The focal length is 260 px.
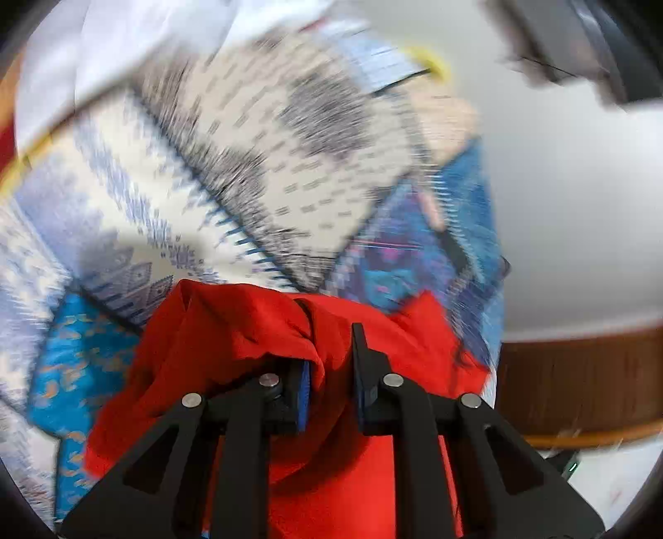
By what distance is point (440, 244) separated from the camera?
1.221ft

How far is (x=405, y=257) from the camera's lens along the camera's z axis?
321 mm

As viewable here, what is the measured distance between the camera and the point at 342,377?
0.097m

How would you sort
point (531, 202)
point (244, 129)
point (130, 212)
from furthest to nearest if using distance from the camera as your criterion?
point (531, 202), point (244, 129), point (130, 212)

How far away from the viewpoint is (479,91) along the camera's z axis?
0.736 m

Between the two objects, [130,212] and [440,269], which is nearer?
[130,212]

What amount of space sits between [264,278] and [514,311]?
2.123 meters

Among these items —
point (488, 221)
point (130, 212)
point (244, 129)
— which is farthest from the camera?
point (488, 221)

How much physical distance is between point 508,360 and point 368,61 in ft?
7.489

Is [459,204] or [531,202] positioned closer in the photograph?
[459,204]

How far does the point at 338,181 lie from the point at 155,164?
16.7 centimetres

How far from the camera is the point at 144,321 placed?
0.430 ft

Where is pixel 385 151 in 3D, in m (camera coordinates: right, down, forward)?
(0.063, -0.136, 0.275)

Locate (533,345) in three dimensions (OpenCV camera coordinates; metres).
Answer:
(1.699, 0.662, 1.575)

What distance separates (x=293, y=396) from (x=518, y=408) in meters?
2.129

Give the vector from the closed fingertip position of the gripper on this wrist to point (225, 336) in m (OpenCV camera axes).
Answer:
(-0.040, -0.008, -0.042)

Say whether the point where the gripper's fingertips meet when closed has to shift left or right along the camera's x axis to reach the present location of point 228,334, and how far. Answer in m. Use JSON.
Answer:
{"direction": "left", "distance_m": 0.039}

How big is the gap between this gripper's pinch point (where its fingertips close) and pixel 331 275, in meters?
0.110

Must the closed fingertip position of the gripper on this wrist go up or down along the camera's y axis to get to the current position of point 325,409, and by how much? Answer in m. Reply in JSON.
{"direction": "down", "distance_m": 0.023}

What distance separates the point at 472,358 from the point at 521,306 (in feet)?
5.836

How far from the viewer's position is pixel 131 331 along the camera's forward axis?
0.123m

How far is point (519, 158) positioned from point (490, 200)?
776mm

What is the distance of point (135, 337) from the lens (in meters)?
0.125

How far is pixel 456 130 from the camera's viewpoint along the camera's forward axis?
0.326 metres

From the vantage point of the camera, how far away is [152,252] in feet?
0.456

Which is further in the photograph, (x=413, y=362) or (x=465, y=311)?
(x=465, y=311)

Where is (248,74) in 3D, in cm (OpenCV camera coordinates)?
(-7.5, -17.3, 17.0)
